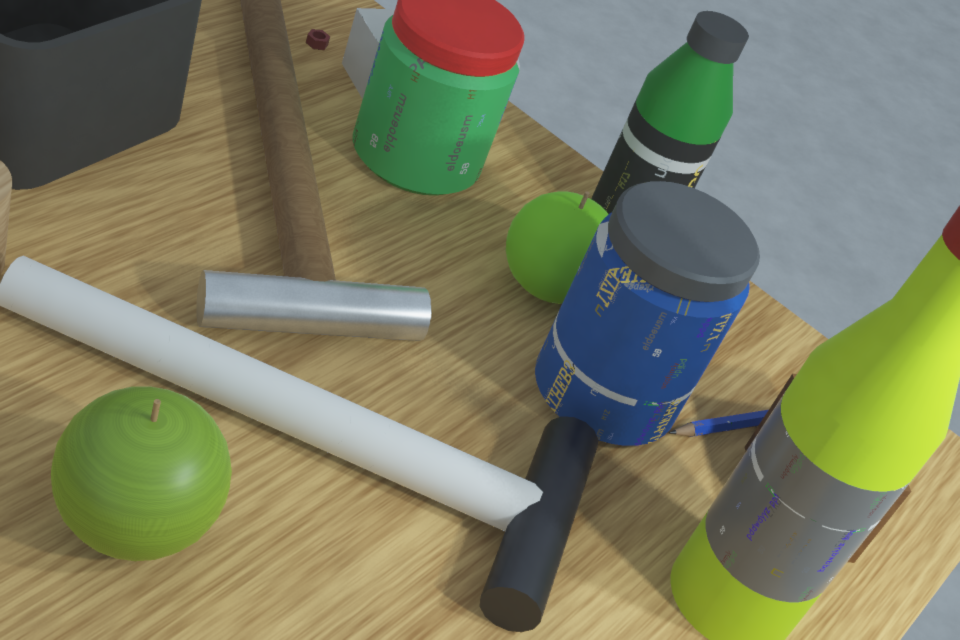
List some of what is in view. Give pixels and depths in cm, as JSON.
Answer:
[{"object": "hammer", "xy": [299, 225], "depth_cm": 67.2}, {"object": "pencil", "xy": [720, 424], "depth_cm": 68.5}]

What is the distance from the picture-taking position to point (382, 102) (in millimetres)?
732

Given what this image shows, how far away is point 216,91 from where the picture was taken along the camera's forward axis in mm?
776

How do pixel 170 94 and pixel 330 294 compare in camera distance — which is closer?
pixel 330 294

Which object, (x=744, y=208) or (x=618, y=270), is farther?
(x=744, y=208)

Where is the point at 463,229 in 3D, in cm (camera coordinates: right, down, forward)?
(-0.9, -5.1, 75.1)

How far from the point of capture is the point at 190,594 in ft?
1.730

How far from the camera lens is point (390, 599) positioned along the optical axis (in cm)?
55.4

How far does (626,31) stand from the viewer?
2402 millimetres

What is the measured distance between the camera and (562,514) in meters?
0.584

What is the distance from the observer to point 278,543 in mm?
558

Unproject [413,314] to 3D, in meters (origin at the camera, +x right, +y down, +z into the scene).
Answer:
(-0.033, -0.003, 0.653)

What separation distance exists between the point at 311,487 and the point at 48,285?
14.7 centimetres

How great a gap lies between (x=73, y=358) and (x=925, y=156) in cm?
207.6

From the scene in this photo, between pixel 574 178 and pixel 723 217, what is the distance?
20.8cm

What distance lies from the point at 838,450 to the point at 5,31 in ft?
1.690

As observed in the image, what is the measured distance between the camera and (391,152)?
0.742 m

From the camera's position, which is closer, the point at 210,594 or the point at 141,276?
the point at 210,594
